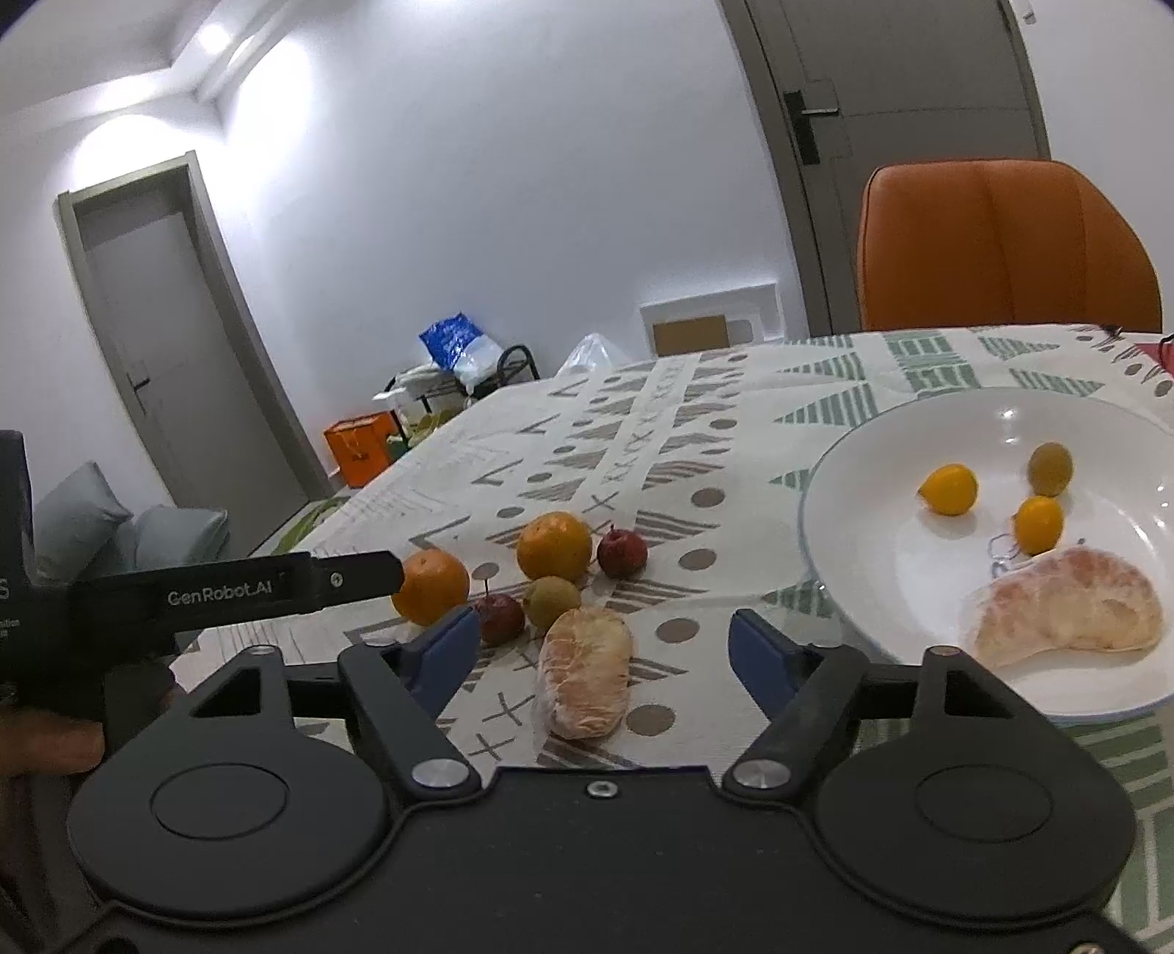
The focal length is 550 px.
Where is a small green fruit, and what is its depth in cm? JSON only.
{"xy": [552, 600], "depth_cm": 24.3}
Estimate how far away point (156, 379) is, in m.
1.854
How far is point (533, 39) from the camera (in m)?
1.327
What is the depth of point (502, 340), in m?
2.003
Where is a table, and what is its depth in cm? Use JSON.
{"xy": [734, 412], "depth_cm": 38.3}
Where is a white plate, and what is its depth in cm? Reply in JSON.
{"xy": [866, 529], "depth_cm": 21.7}
